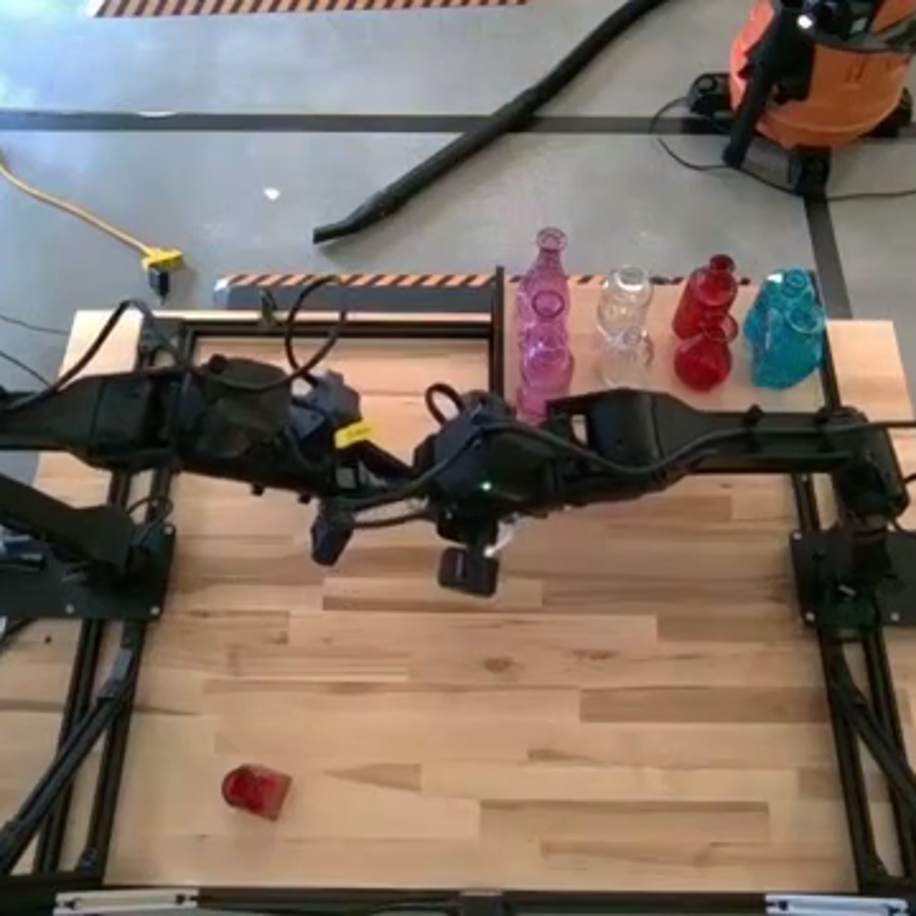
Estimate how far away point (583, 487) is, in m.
0.58
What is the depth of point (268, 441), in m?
0.67
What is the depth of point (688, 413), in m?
0.60
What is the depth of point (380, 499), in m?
0.72
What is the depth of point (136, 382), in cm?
63.0
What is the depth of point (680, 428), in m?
0.59
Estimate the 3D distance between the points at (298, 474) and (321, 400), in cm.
6.7
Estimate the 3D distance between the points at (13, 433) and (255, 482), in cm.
18.6
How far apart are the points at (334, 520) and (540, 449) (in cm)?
17.6
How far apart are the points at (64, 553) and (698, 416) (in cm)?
69.0
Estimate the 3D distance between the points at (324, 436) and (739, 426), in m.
0.32
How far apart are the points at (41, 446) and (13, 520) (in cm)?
21.9
